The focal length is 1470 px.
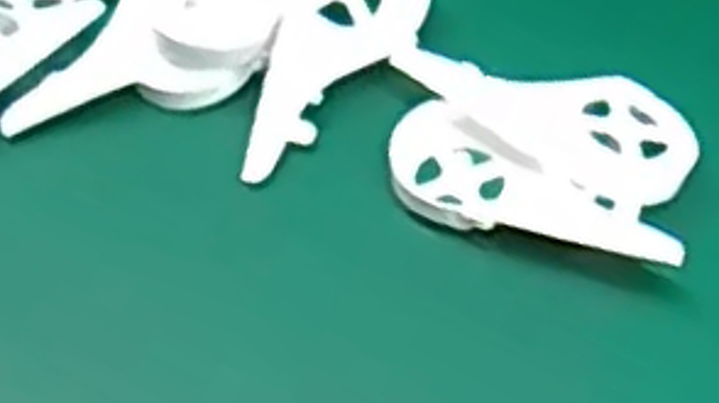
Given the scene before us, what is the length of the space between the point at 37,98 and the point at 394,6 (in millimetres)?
120

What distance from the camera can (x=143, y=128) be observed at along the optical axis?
47.5cm

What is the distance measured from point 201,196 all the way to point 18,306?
65 millimetres

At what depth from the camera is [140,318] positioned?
1.454 ft

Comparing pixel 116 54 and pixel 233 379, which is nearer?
pixel 233 379

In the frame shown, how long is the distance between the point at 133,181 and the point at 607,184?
0.489 feet

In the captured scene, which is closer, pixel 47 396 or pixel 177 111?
pixel 47 396

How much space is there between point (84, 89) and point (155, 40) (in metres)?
0.03

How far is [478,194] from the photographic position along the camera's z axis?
45.0cm

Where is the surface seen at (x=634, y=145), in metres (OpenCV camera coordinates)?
(0.082, -0.017, 0.434)

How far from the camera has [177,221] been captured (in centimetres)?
45.9

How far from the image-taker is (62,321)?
44.2 cm

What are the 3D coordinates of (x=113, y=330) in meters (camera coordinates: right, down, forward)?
(-0.073, 0.039, 0.441)

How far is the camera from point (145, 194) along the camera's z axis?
46.5cm

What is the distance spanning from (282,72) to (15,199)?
9.3 centimetres

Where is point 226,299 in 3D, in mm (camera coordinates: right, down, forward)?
(-40, 30, 447)

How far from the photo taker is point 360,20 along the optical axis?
48.5cm

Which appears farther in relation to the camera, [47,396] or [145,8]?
[145,8]

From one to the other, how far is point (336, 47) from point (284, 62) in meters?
0.02

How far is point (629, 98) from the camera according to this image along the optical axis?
450 millimetres

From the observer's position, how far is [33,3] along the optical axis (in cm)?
50.3
